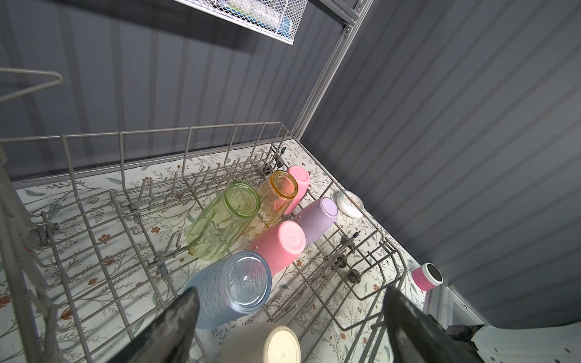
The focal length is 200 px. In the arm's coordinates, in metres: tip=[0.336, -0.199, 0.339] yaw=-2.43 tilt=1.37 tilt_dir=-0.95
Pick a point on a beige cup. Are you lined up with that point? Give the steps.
Beige cup: pixel (261, 342)
Where the gripper would land if lowered straight down: below the image
Offset right in the image: about 0.044 m
Offset up in the image: about 0.032 m
Image right, in the arm's axes = (cos(yaw), sin(yaw)) = (cos(-2.43), sin(-2.43)) = (-0.757, -0.653)
Image up, in the arm's axes = (-sin(yaw), cos(yaw)) = (0.653, -0.757)
Move = offset right * image right + offset up * image up = 0.044 * (-0.757, -0.653) + 0.032 * (0.653, -0.757) = (-0.012, -0.053) m
Target = tip + move = (0.336, -0.199) + (-0.012, -0.053) = (0.324, -0.252) m
Distance to move = sqrt((-0.012)^2 + (-0.053)^2) = 0.054 m
Lined up (within 0.02 m)? 0.054 >= 0.02, so no
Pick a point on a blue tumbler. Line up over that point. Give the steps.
Blue tumbler: pixel (233, 285)
Where the gripper would land if lowered straight down: below the image
Offset right in the image: about -0.006 m
Offset up in the image: about 0.068 m
Image right, in the arm's axes = (cos(yaw), sin(yaw)) = (cos(-2.43), sin(-2.43)) = (-0.757, -0.653)
Image up, in the arm's axes = (-sin(yaw), cos(yaw)) = (0.653, -0.757)
Move = offset right * image right + offset up * image up = -0.006 * (-0.757, -0.653) + 0.068 * (0.653, -0.757) = (0.049, -0.048) m
Target = tip + move = (0.336, -0.199) + (0.049, -0.048) = (0.385, -0.247) m
Distance to move = sqrt(0.049^2 + (-0.048)^2) = 0.069 m
Lined up before the move (within 0.02 m)? 0.069 >= 0.02, so no
